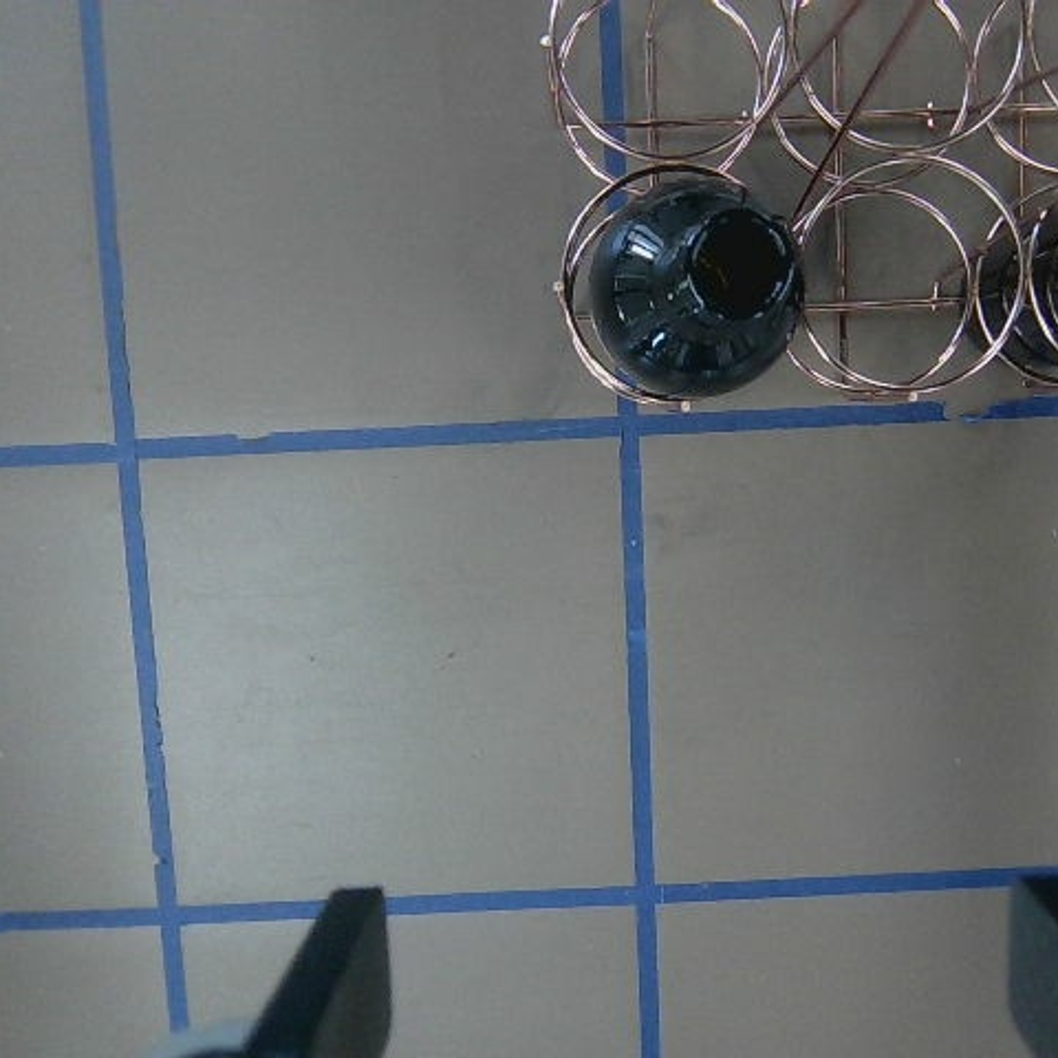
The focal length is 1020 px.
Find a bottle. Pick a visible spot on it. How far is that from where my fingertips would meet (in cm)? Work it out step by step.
Where the fingertips would meet: pixel (692, 905), depth ≈ 16.0 cm
Bottle: pixel (695, 270), depth ≈ 23.6 cm
Forward = object depth - fingertip depth = 23.6 - 16.0 = 7.6 cm
Right of the fingertips ≈ 0.6 cm
Down from the fingertips ≈ -11.9 cm
Straight-line distance = sqrt(forward^2 + right^2 + down^2) = sqrt(7.6^2 + 0.6^2 + (-11.9)^2) = 14.1 cm
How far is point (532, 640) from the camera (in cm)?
50.7
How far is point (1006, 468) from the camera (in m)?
0.498
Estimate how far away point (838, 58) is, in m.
0.475
